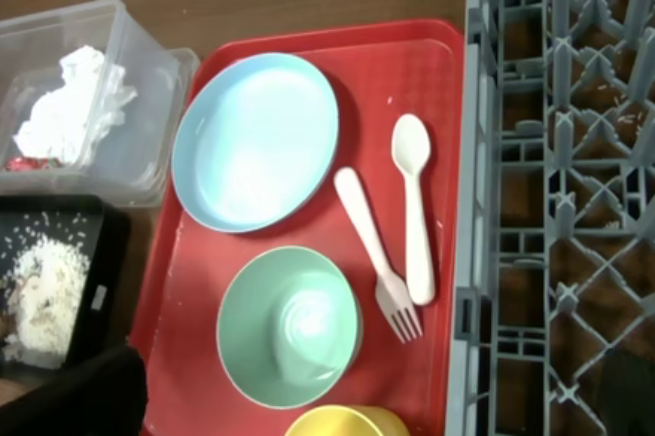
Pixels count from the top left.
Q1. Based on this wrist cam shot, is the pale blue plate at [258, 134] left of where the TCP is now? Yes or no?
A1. Yes.

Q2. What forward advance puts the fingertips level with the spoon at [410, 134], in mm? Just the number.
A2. 326

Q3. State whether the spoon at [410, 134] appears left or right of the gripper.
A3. right

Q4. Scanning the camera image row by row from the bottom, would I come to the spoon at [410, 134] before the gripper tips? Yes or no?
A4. No.

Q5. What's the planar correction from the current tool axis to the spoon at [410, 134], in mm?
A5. right by 32, then down by 56

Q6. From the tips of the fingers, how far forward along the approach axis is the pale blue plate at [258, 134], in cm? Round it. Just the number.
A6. 39

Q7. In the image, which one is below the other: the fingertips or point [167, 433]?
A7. Point [167, 433].

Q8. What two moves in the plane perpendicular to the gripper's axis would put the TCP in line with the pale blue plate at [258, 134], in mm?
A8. left by 114, then down by 76

